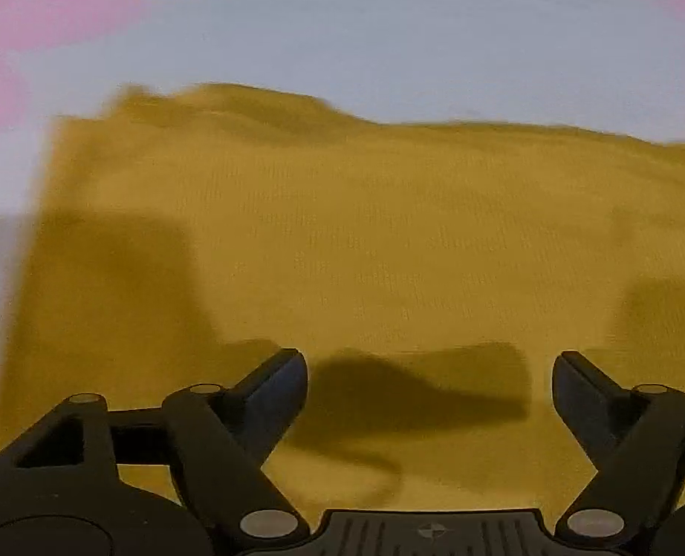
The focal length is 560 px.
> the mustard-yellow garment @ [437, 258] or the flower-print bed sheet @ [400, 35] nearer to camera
Closer: the mustard-yellow garment
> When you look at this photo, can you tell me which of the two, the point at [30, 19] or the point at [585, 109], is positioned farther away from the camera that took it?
Farther: the point at [30, 19]
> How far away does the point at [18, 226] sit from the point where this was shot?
It's roughly 20.2 centimetres from the lens.
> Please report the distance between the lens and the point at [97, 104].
About 23.0 centimetres.
